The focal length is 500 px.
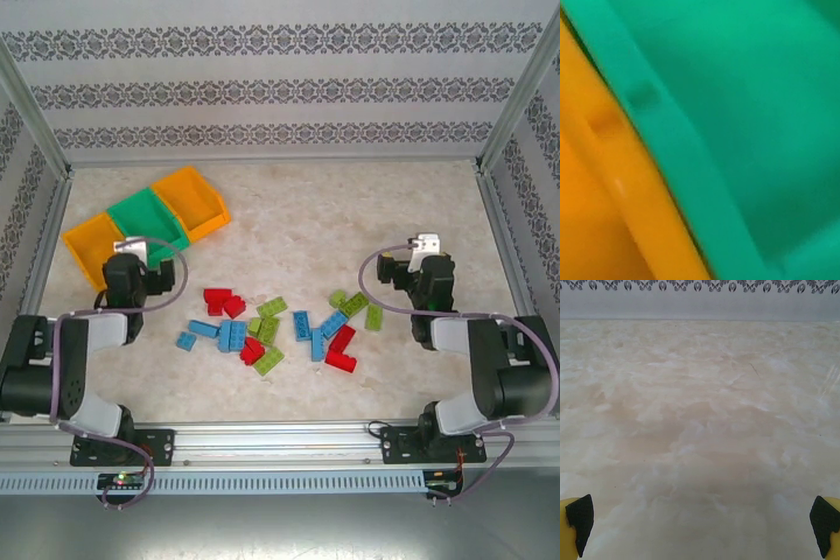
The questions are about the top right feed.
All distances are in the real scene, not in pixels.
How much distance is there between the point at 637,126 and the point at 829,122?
0.11m

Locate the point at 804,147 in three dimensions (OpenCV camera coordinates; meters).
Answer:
(0.041, 0.003, 0.191)

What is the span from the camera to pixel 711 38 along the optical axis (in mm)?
235

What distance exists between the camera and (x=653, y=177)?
0.350 ft

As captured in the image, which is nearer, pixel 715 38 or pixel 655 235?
pixel 655 235

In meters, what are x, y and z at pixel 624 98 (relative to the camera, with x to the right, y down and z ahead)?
(-0.016, -0.009, 0.112)

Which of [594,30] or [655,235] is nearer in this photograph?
[655,235]

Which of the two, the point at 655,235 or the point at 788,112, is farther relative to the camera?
the point at 788,112

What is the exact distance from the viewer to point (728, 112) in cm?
20.8

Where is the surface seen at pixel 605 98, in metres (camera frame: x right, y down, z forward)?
(-0.021, -0.009, 0.115)

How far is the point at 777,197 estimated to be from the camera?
18.0cm

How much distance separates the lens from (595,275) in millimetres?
175

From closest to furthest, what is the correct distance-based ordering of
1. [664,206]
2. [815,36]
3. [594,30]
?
1. [664,206]
2. [594,30]
3. [815,36]

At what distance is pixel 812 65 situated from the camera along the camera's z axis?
0.22 metres

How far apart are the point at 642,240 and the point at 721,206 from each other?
1.8cm

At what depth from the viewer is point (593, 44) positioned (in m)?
0.12

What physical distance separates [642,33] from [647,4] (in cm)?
1.4

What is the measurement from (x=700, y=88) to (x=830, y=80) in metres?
0.06

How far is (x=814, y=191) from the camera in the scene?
179mm

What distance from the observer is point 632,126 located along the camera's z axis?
0.362ft

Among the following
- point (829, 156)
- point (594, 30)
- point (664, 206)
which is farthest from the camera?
point (829, 156)

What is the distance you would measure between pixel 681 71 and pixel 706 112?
0.03m

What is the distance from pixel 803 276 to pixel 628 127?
2.10 inches
